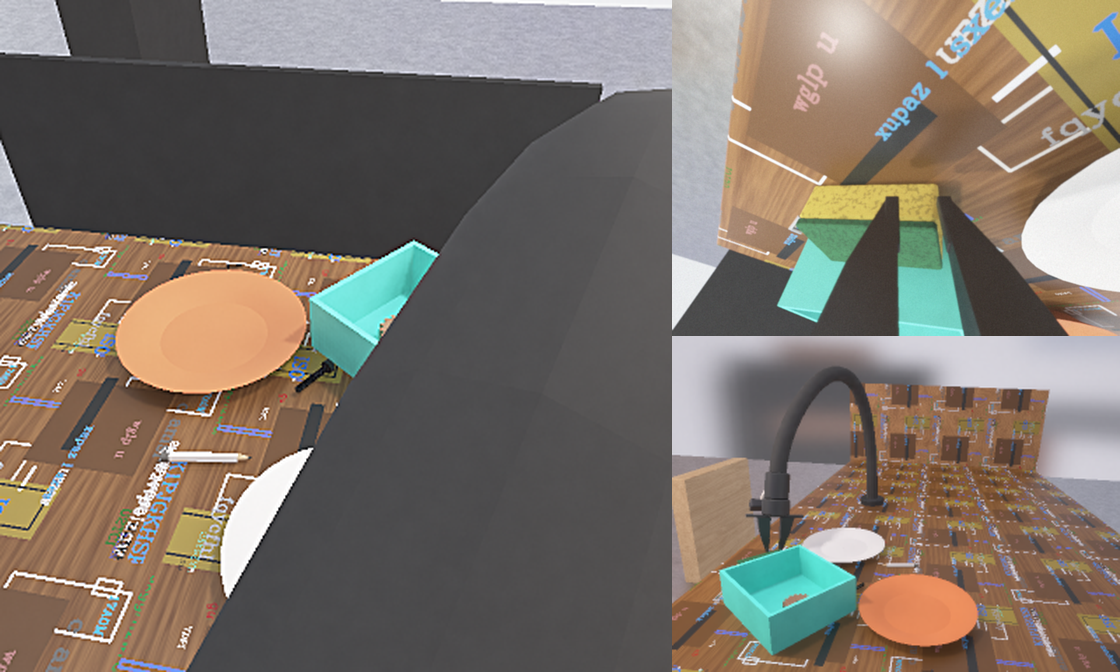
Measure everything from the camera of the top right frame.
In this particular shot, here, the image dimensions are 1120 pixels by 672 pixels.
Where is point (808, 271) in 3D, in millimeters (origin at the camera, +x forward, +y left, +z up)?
(214, 87, -104)

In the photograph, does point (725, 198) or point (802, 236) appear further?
point (802, 236)

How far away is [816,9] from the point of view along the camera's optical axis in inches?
3.34

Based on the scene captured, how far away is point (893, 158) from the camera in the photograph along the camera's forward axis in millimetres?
137

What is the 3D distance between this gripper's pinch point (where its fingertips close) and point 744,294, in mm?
676

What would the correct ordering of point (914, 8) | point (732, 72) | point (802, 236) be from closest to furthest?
point (914, 8) < point (802, 236) < point (732, 72)

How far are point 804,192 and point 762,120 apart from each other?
71 mm

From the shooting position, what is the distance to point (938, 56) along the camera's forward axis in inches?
3.56

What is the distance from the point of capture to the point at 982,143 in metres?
0.119

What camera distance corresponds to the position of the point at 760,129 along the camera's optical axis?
137mm

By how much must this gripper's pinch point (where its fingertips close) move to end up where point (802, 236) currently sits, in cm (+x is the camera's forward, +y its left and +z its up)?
(13.0, 12.3, -6.3)

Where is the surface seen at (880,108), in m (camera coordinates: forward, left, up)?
(0.113, 0.008, 0.032)

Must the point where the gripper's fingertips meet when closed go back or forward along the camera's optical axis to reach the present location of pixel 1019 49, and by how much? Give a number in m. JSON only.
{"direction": "back", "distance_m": 0.039}

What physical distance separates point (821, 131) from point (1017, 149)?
0.373ft

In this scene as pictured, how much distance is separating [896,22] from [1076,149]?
11.0 cm

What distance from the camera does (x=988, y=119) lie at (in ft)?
0.353

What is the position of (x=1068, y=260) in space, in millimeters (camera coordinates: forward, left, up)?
(173, -140, -75)

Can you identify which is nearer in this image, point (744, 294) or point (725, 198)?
point (725, 198)

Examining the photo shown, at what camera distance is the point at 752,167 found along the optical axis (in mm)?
168

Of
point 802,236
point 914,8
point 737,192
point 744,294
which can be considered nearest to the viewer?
point 914,8

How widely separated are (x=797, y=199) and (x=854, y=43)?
0.149 m

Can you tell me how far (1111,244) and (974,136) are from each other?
0.148 meters

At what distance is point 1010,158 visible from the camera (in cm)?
12.4

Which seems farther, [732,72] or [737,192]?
[732,72]

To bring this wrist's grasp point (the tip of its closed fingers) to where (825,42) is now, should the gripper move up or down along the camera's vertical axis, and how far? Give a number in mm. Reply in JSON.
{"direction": "up", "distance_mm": 73}

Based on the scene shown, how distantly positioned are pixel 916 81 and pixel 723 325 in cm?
72.2

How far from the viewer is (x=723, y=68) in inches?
34.36
